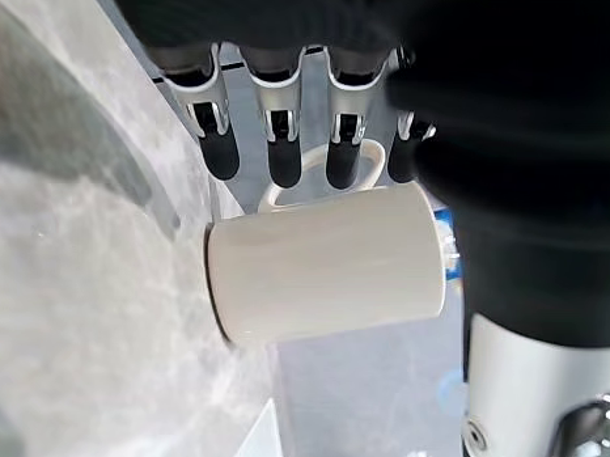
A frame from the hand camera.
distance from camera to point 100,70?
about 13.9 cm

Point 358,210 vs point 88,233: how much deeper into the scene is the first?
about 11.4 cm

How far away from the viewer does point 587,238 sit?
about 5.2 cm

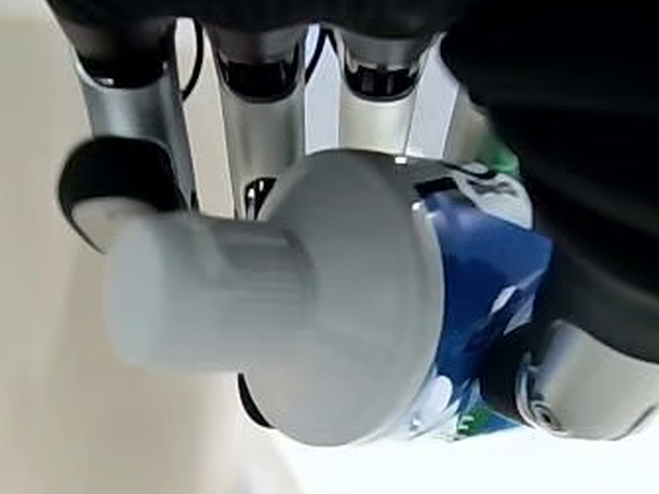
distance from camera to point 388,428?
about 10.1 cm

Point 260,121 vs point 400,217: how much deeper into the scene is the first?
about 4.6 cm

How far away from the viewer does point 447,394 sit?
about 10.7 cm

